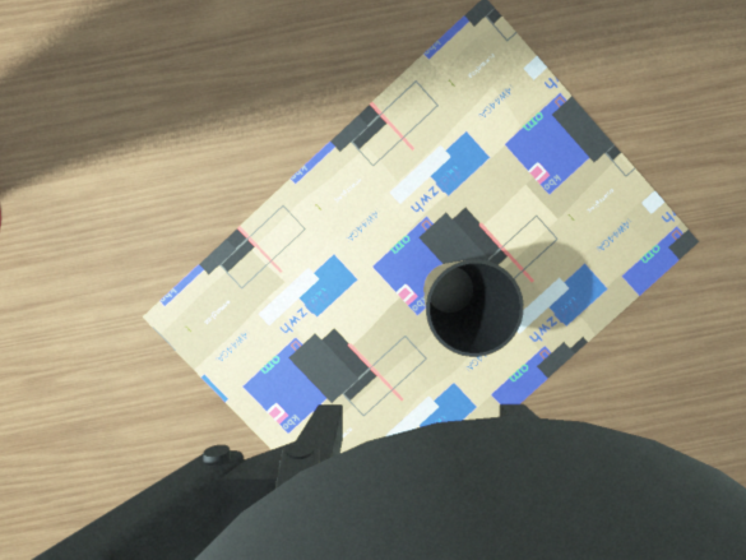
(1) Figure out the distance from the fingertips to the cup. Roughly is fine.
Solution: 0.34 m
(2) the move, not forward, that aims the claw at the surface at (x=467, y=79)? Roughly is fine.
Solution: 0.08 m to the right and 0.21 m up
(3) What is the separation between the fingertips and the surface at (x=602, y=346)? Roughly is fine.
Solution: 0.43 m
(4) How far forward, along the gripper's axis, is the surface at (x=467, y=79) from the tips of the jaws? Roughly is fine.
Solution: 0.35 m
(5) Need to know: does aligning with the surface at (x=464, y=206) require a leftward move of the jaws? (Y/N)
Solution: N
(6) How far in the gripper's pointing direction does the surface at (x=464, y=206) lie beyond the fingertips? Roughly is fine.
Solution: 0.35 m
